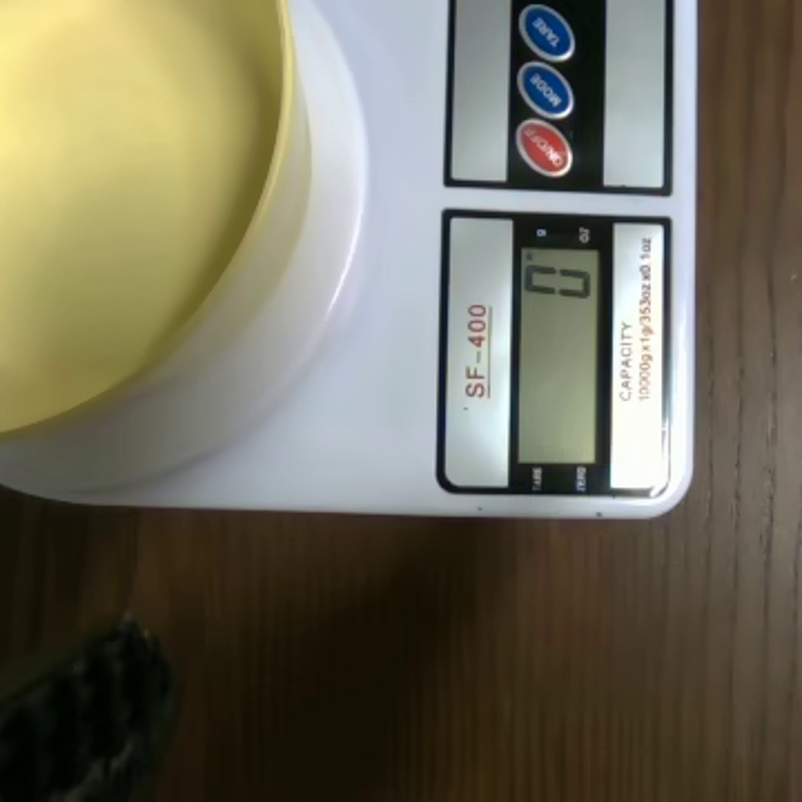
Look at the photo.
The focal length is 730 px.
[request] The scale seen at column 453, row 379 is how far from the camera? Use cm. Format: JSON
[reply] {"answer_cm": 17.4}
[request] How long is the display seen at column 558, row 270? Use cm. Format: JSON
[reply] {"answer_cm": 5.1}
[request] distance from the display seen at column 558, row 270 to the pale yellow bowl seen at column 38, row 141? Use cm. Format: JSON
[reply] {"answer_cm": 12.1}
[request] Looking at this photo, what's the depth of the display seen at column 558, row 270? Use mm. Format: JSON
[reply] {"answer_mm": 176}
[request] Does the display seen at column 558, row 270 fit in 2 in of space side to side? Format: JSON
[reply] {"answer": true}
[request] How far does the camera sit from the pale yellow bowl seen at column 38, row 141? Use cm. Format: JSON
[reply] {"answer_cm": 16.0}
